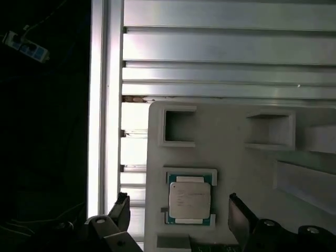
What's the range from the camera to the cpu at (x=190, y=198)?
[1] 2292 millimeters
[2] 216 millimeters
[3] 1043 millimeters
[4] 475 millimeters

2

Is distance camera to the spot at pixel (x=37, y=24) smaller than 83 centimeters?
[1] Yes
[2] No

2

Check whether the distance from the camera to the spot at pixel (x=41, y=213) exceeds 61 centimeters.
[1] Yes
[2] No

1

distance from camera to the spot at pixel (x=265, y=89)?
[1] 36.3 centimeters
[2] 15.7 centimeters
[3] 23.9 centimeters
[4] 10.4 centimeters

3

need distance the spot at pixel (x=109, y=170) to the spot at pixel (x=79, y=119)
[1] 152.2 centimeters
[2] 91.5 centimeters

2

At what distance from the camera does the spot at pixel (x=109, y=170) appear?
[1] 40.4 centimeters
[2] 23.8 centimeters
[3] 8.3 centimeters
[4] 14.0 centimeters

2

